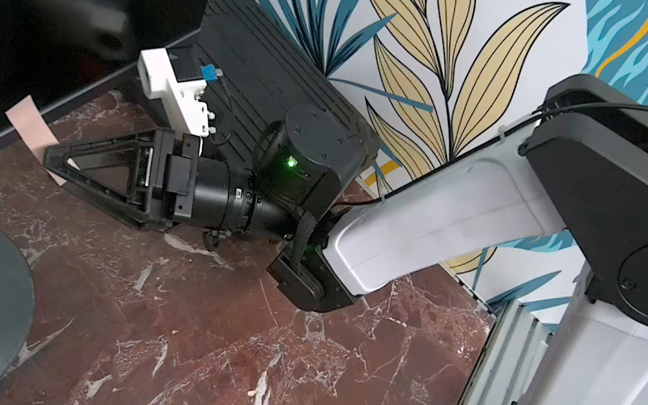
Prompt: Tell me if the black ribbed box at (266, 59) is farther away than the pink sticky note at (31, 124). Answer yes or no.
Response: yes

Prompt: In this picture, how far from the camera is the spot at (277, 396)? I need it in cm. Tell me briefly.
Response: From the lens, the spot at (277, 396) is about 45.5 cm away.

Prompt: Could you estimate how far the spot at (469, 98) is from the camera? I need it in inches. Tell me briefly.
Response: The range from the camera to the spot at (469, 98) is 24.5 in.

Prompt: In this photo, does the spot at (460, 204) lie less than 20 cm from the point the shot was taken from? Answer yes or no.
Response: no

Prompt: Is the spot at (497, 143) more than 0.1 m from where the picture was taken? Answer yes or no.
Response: yes

